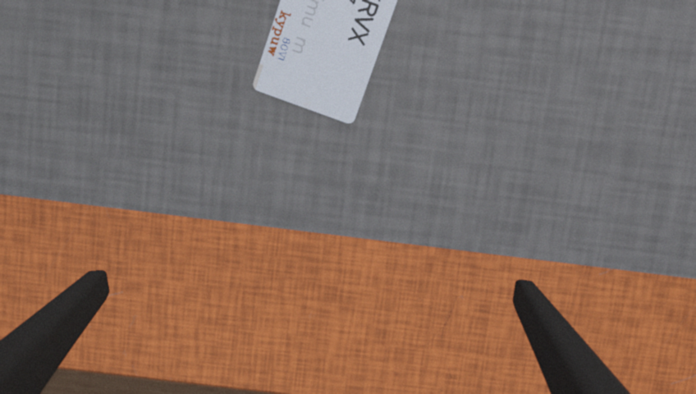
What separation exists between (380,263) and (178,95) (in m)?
0.134

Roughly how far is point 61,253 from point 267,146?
12.4cm

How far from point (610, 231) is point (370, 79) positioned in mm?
147

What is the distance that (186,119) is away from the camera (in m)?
0.285

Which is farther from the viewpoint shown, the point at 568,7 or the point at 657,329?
the point at 657,329

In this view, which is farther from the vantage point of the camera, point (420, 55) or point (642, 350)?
point (642, 350)

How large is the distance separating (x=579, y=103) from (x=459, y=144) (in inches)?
2.50

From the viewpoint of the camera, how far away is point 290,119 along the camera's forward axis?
0.285 m

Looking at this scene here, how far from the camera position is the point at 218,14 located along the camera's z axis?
0.278 metres

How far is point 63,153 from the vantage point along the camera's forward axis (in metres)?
0.288

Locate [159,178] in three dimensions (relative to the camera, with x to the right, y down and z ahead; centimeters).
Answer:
(-9.7, -1.0, 28.9)

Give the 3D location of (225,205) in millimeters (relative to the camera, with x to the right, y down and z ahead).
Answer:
(-64, 4, 291)

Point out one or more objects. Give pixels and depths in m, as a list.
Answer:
- card (323, 53): 0.279 m

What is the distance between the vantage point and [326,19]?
27.7cm

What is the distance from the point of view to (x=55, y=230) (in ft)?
0.963

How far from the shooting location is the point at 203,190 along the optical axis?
0.951 ft

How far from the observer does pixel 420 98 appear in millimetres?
283
